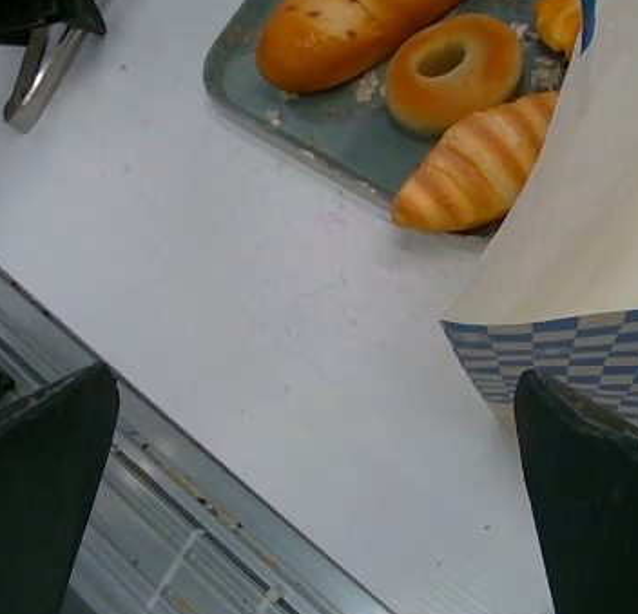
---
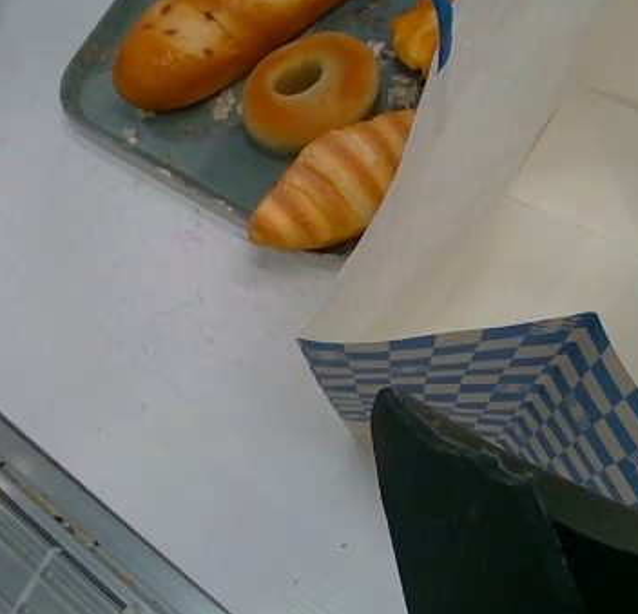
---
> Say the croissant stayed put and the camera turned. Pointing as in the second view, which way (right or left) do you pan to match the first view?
left
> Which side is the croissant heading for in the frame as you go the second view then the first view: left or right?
right
